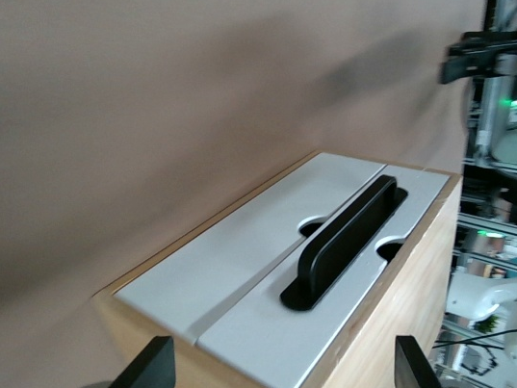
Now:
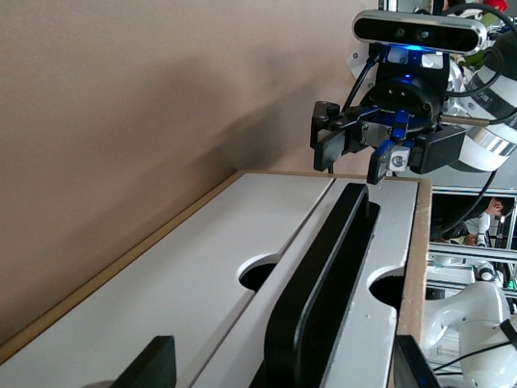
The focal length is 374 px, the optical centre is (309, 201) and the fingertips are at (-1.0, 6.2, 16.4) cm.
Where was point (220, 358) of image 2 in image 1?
[277, 270]
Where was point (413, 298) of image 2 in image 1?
[400, 258]
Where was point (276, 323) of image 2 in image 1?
[305, 253]
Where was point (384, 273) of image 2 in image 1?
[391, 240]
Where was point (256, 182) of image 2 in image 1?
[327, 161]
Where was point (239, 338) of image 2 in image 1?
[290, 262]
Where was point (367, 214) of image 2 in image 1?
[395, 197]
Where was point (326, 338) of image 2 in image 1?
[338, 269]
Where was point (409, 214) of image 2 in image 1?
[429, 201]
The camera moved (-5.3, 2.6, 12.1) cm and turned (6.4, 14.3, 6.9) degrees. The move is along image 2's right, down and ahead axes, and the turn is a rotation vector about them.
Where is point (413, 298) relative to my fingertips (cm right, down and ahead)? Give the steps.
Match in image 1: (400, 258)
Lens distortion: small
With the camera's turn undone = (400, 258) rotated by (-6.4, -14.3, -6.9) degrees = (315, 294)
Disparity in x = 315 − 413 = -98 px
Pixels from centre = 315 − 309 = 6 px
Depth = (focal length × move right − pixels from centre × move ahead) ÷ disparity = (374 × (-5.3) − 6 × 12.1) ÷ (-98) = (-1982.2 − 72.6) ÷ (-98) = -2054.8 ÷ (-98) = 21.0 cm
Right of the camera = (x − centre x) × depth ÷ focal length = (413 − 309) × 21.0 ÷ 374 = 5.8 cm
Down from the camera = (y − centre y) × depth ÷ focal length = (298 − 201) × 21.0 ÷ 374 = 5.4 cm
Offset = (right, down, depth) − fingertips = (5.8, 5.4, 21.0) − (-1.0, 6.2, 16.4) = (6.8, -0.8, 4.6) cm
If I closed now, would that point be between the fingertips? no
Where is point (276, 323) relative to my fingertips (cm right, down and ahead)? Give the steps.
Match in image 1: (305, 253)
Lens distortion: small
With the camera's turn undone = (305, 253) rotated by (-6.4, -14.3, -6.9) degrees = (218, 305)
Disparity in x = 218 − 276 = -58 px
Pixels from centre = 218 − 309 = -91 px
Depth = (focal length × move right − pixels from centre × move ahead) ÷ disparity = (374 × (-5.3) − (-91) × 12.1) ÷ (-58) = (-1982.2 − (-1101.1)) ÷ (-58) = -881.1 ÷ (-58) = 15.2 cm
Right of the camera = (x − centre x) × depth ÷ focal length = (276 − 309) × 15.2 ÷ 374 = -1.3 cm
Down from the camera = (y − centre y) × depth ÷ focal length = (323 − 201) × 15.2 ÷ 374 = 5.0 cm
Offset = (right, down, depth) − fingertips = (-1.3, 5.0, 15.2) − (-1.0, 6.2, 16.4) = (-0.3, -1.2, -1.2) cm
If I closed now, would that point be between the fingertips? maybe
